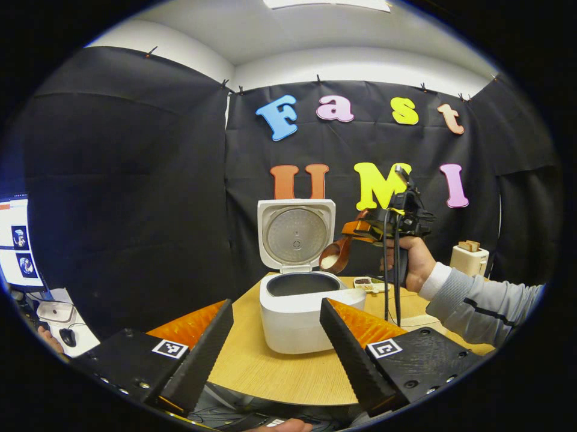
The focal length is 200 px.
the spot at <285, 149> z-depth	40.6 inches
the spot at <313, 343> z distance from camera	12.6 inches
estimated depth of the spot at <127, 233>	21.6 inches
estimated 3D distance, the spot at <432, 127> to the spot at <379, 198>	25.5 inches
